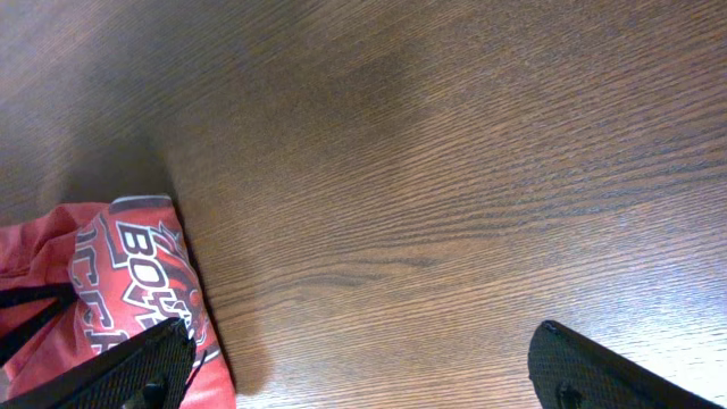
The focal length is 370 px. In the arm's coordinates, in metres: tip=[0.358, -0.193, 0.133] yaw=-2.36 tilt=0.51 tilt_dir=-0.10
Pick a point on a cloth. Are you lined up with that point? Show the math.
Cloth: at (107, 248)
Where the gripper would land: (437, 251)
Gap right in the picture ≈ -0.225 m
Gap up in the picture ≈ -0.005 m
Picture right, in the arm's axes = (cos(yaw), sin(yaw)) = (cos(-2.36), sin(-2.36)) = (-0.710, -0.704)
Picture up, in the arm's axes = (-sin(yaw), cos(yaw)) = (0.704, -0.710)
Move = gap right · picture right + gap up · picture up = -0.225 · (-0.710, -0.704) + (-0.005) · (0.704, -0.710) = (0.156, 0.162) m
Goal = tip + move = (0.358, -0.193) + (0.156, 0.162) = (0.514, -0.031) m
Length of the move = √(0.156² + 0.162²) = 0.225 m
Lined up (within 0.02 m)? 0.225 ≥ 0.02, so no
